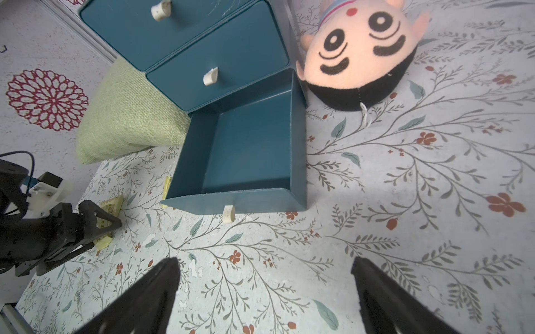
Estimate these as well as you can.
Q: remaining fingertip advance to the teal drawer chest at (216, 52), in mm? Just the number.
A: 191
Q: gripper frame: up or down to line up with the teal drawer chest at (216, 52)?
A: up
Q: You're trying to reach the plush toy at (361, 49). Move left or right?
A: right
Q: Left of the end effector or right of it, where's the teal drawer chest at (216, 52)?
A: left
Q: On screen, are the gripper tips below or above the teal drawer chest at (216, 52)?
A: below
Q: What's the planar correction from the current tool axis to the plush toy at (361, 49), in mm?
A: right by 95; up by 100
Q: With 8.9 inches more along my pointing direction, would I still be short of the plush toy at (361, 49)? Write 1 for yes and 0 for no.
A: 0
